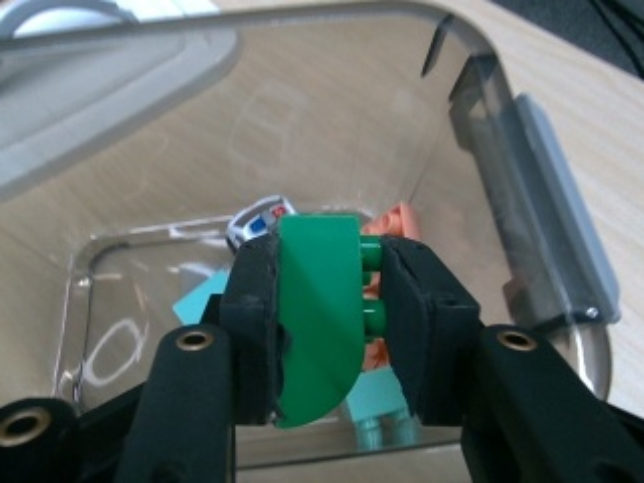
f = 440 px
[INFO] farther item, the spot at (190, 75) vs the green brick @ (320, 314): the spot at (190, 75)
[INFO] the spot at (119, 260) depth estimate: 26 centimeters
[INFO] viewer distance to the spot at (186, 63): 18 centimeters
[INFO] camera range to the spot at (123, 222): 27 centimeters
